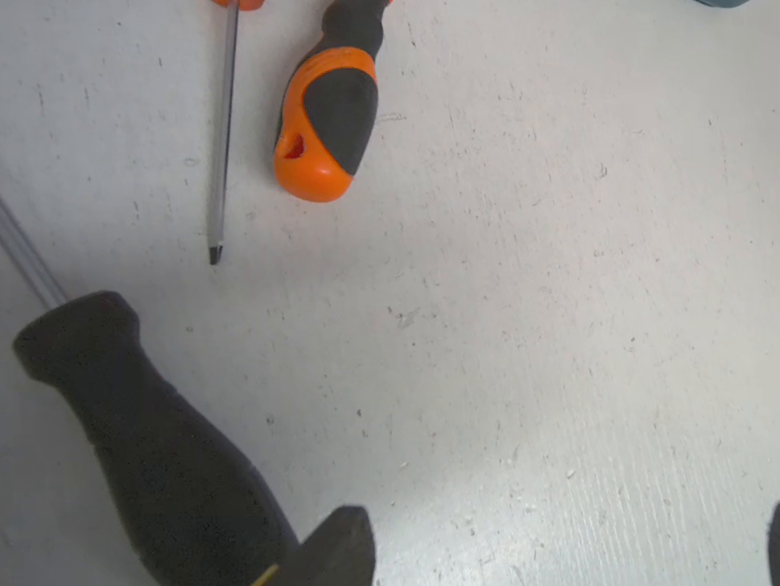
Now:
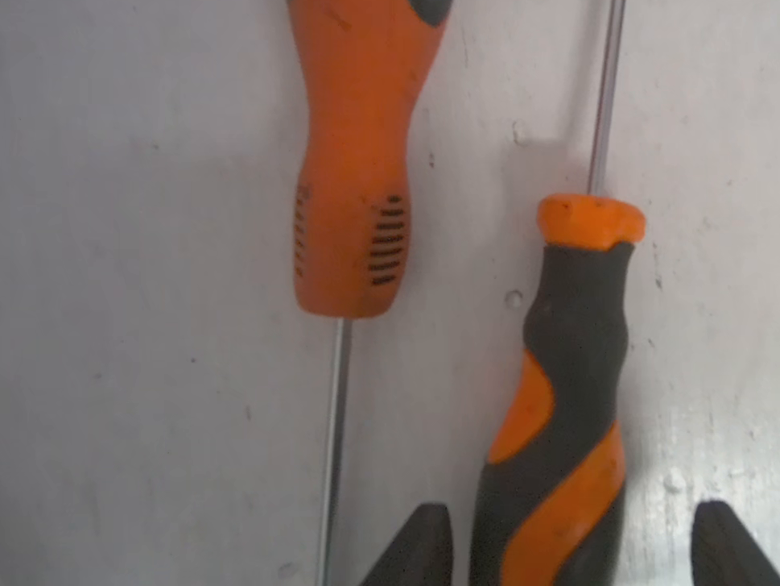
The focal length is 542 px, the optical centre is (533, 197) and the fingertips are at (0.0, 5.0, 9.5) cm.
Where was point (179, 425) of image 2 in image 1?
[109, 64]
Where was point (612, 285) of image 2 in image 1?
[376, 2]
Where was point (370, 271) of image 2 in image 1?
out of view
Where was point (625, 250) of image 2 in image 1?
out of view
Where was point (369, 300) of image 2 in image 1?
out of view
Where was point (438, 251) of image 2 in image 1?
out of view
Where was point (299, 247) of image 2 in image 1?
out of view
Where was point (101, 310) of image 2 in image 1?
out of view
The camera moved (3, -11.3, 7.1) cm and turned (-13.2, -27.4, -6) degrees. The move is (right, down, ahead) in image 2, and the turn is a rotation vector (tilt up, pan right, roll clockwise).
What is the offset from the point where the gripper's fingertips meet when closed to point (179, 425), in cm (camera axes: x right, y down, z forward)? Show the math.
In image 1: (109, 64)
Lens distortion: small
Without the rotation = (109, 64) rotated by (13.2, 27.4, 6) degrees = (433, -64)
Shift in y = -64 - 425 = -489 px
Pixels from centre = -64 - 197 = -261 px
Depth = (focal length * move down - pixels from centre * move ahead) / shift = (542 * (-11.3) - (-261) * 7.1) / (-489) = (-6124.6 - (-1853.1)) / (-489) = -4271.5 / (-489) = 8.7 cm
Right of the camera ~ -5.8 cm
Down from the camera ~ 3.4 cm
From the fingertips = (right, down, depth) - fingertips = (-5.8, 3.4, 8.7) - (0.0, 5.0, 9.5) = (-5.8, -1.6, -0.8) cm
Between the fingers? no
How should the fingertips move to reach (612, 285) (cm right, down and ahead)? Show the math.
In image 1: (376, 2)
Lens distortion: small
Without the rotation = (376, 2) rotated by (13.2, 27.4, 6) degrees = (670, -156)
Shift in y = -156 - 285 = -441 px
Pixels from centre = -156 - 197 = -353 px
Depth = (focal length * move down - pixels from centre * move ahead) / shift = (542 * (-11.3) - (-353) * 7.1) / (-441) = (-6124.6 - (-2506.3)) / (-441) = -3618.3 / (-441) = 8.2 cm
Right of the camera = (x - centre x) * depth / focal length = (612 - 533) * 8.2 / 542 = 1.2 cm
Down from the camera = (y - centre y) * depth / focal length = (285 - 197) * 8.2 / 542 = 1.3 cm
From the fingertips = (right, down, depth) - fingertips = (1.2, 1.3, 8.2) - (0.0, 5.0, 9.5) = (1.2, -3.7, -1.3) cm
Between the fingers? no
